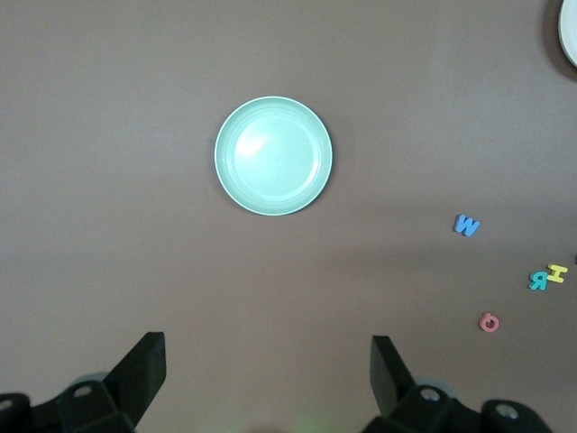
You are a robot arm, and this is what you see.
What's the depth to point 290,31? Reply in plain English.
Point 290,31 appears at a camera distance of 58.5 cm.

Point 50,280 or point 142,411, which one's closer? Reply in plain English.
Checking point 142,411 against point 50,280, the one with less depth is point 142,411.

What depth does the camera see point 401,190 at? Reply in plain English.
In camera coordinates, point 401,190 has a depth of 62.5 cm.

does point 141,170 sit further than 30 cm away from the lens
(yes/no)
Yes

